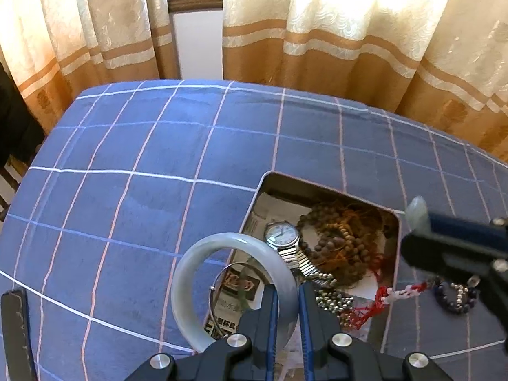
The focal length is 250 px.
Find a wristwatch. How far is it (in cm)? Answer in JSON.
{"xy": [282, 235], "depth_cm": 24.9}
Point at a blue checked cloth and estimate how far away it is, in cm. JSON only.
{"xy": [144, 169], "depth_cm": 27.6}
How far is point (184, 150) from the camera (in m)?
0.29
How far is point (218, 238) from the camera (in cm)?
12.6
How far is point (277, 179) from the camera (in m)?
0.26
